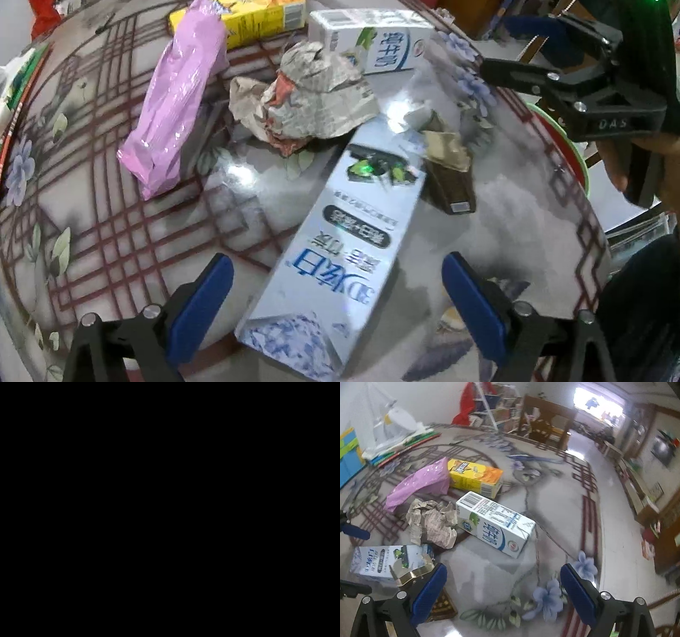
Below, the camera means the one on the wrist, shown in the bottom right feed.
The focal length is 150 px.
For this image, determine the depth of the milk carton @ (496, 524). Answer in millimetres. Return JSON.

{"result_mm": 183}

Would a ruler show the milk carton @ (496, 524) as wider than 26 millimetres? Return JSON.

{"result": true}

